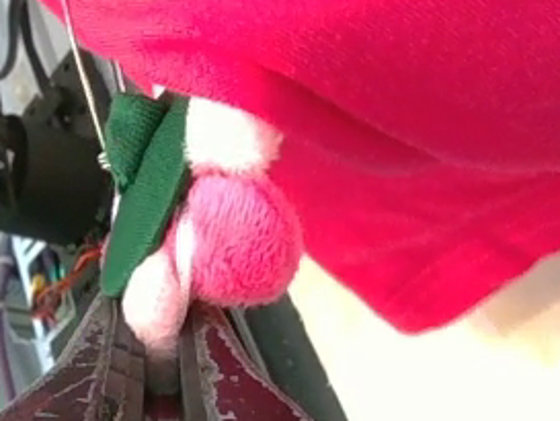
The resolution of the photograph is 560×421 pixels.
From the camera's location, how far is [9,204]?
1.384 feet

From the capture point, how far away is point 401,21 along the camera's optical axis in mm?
123

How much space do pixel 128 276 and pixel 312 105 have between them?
35 mm

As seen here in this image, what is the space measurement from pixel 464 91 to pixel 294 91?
27mm

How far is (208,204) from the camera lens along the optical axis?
11.9 cm

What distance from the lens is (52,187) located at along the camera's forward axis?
44.3 centimetres

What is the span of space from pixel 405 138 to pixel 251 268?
0.109 ft

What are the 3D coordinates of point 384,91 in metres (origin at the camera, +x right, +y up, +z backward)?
(0.014, 0.017, -0.126)

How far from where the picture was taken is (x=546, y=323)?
312mm

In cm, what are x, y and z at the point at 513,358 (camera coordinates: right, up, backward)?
(7.9, -5.1, -31.8)

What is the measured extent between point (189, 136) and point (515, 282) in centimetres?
22.2

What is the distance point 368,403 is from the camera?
353mm

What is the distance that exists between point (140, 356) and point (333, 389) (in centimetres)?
26.1

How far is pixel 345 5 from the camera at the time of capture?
0.119 meters

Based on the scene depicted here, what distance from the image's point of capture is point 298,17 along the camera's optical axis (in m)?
0.117

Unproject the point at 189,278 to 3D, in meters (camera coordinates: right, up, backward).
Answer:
(-0.012, -0.009, -0.119)

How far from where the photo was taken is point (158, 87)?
0.136 meters
